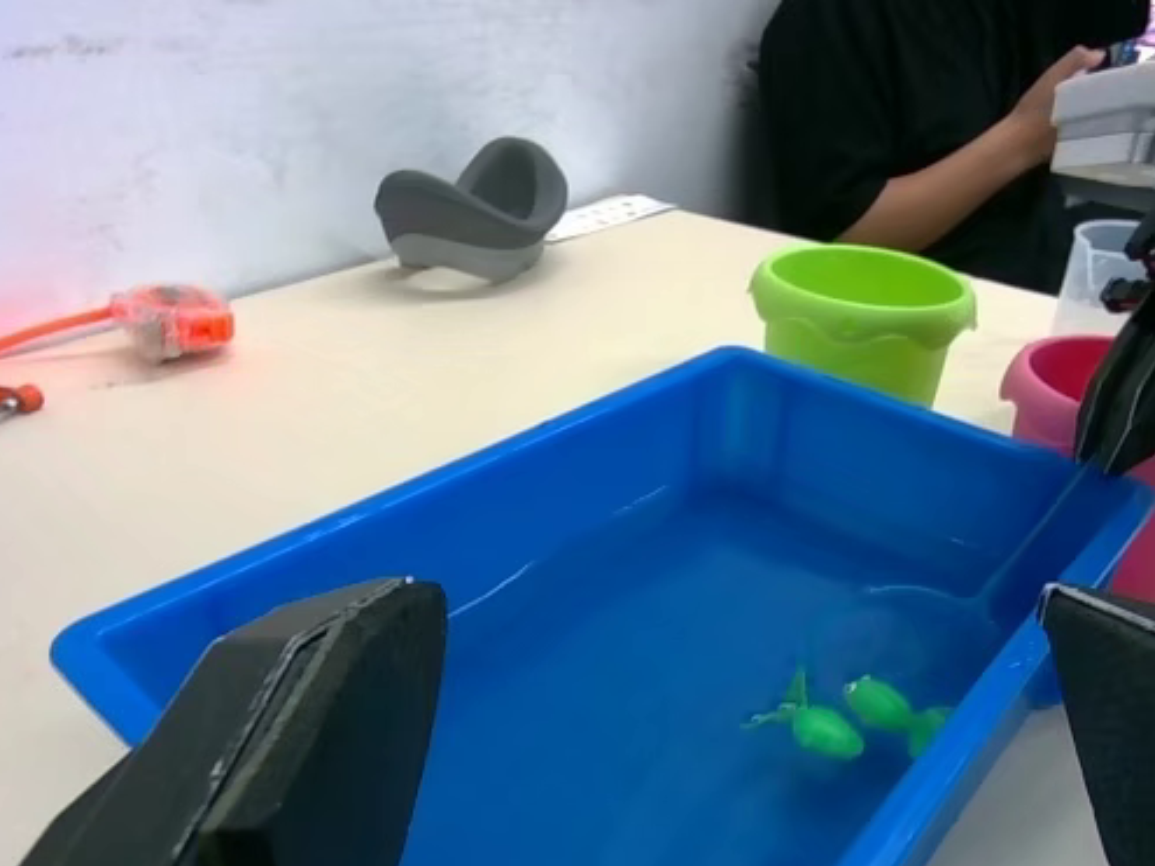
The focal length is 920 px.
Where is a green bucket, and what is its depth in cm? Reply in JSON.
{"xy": [873, 316], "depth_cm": 44.3}
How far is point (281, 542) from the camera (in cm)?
27.9
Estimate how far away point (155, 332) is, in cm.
55.4
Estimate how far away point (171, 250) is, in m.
0.647
